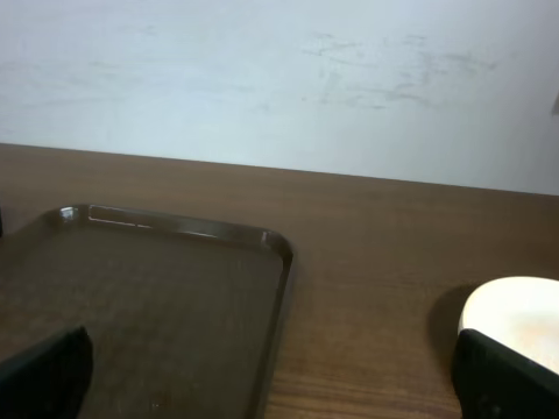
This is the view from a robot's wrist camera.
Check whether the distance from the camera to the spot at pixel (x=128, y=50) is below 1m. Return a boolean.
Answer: true
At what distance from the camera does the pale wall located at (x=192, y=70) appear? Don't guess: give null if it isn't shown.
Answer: 0.575m
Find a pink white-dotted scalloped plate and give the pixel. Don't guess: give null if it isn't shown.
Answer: null
